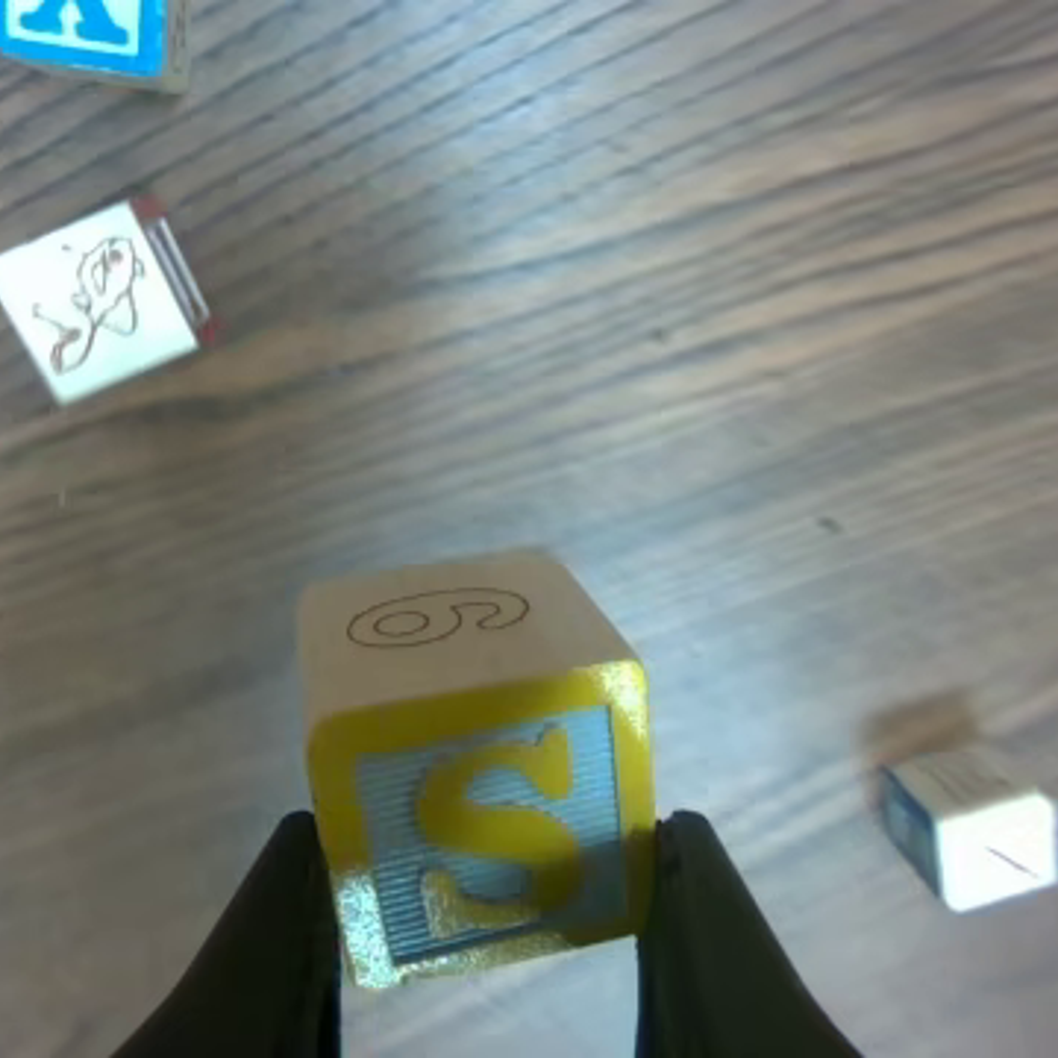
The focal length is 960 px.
What width must the gripper clear to close on the yellow-faced block at <477, 692>? Report lengths in centimeters. Answer: approximately 2.9cm
Estimate how far from the lens the yellow-faced block at <477, 692> is. Report lengths in centimeters. Answer: approximately 8.1cm
